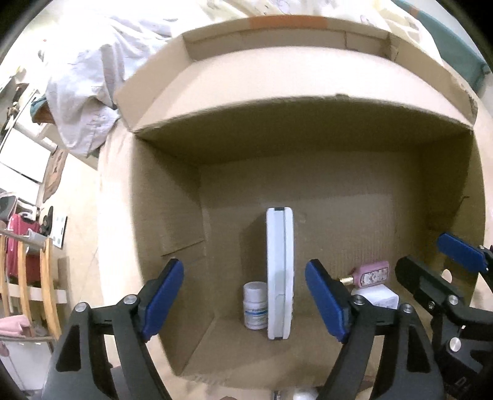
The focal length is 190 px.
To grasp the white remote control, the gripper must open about 2.2 centimetres.
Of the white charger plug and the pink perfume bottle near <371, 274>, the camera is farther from the pink perfume bottle.
